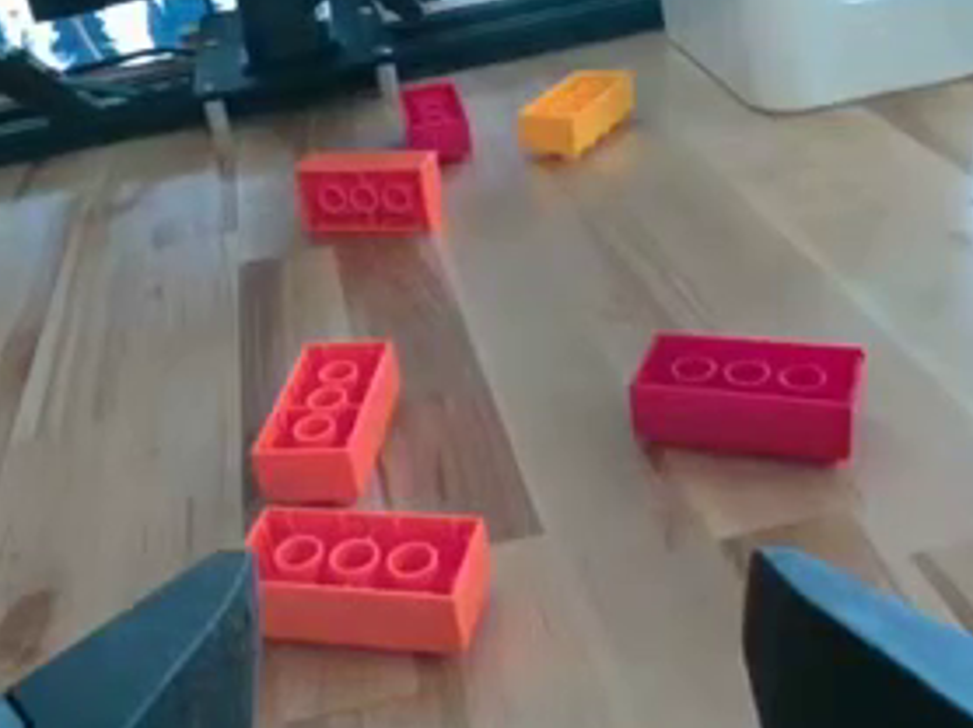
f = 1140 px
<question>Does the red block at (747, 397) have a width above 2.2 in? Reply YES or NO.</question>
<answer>NO.</answer>
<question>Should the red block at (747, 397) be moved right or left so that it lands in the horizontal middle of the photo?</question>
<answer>Left.</answer>
